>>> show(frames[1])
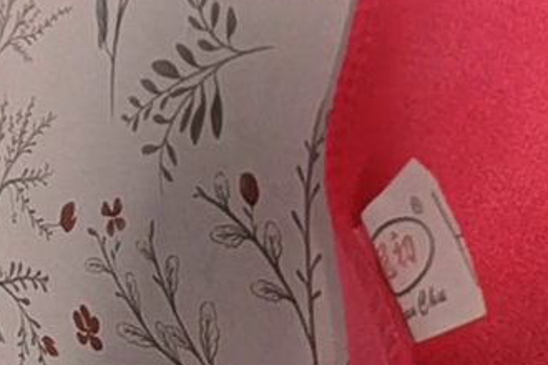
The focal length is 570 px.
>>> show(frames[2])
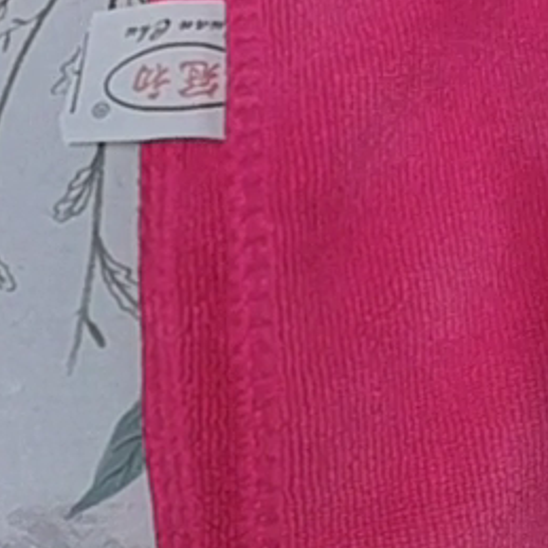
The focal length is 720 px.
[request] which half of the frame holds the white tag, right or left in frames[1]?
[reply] right
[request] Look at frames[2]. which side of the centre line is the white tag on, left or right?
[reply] left
